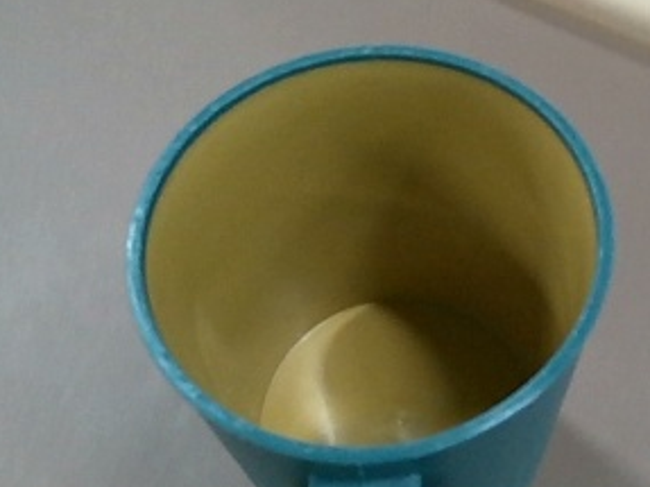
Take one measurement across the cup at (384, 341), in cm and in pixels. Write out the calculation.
Real size ≈ 7.1 cm
Opposite edges: (216, 431), (610, 222)
Size in pixels = √((610 - 216)² + (431 - 222)²) = 446 px
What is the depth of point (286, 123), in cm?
17.5
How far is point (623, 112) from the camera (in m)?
0.308
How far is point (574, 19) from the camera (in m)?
0.330
